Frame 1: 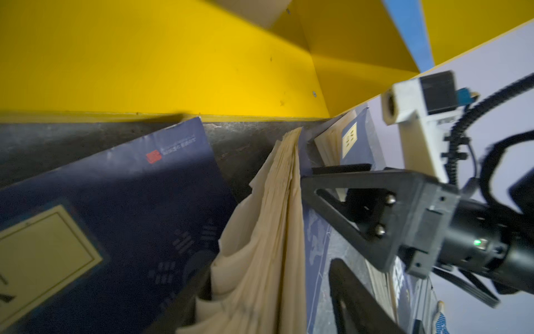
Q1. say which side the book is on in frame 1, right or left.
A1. left

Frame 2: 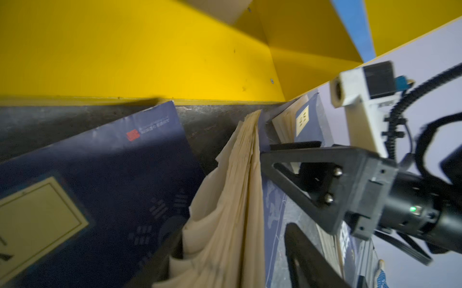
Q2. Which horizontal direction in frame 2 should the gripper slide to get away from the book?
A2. right

